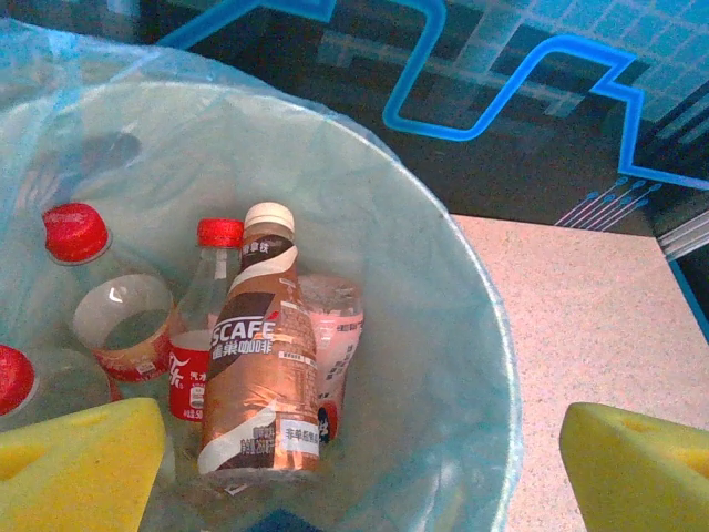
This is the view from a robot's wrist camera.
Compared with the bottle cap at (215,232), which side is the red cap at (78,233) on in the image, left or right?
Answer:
Left
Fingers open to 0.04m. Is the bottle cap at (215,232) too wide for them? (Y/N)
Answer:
N
